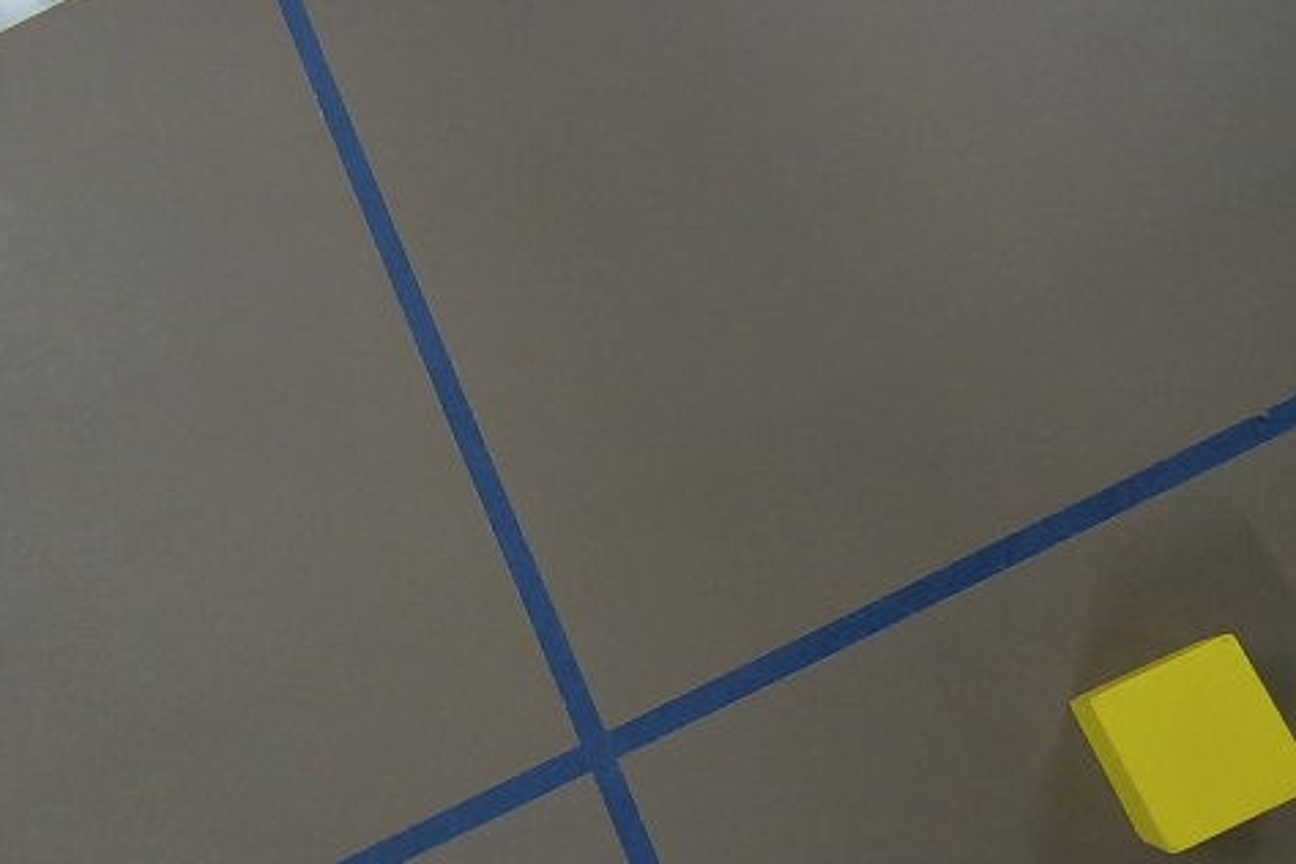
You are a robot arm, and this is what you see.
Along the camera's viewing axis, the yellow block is 388 millimeters out.
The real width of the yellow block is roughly 54 millimeters.
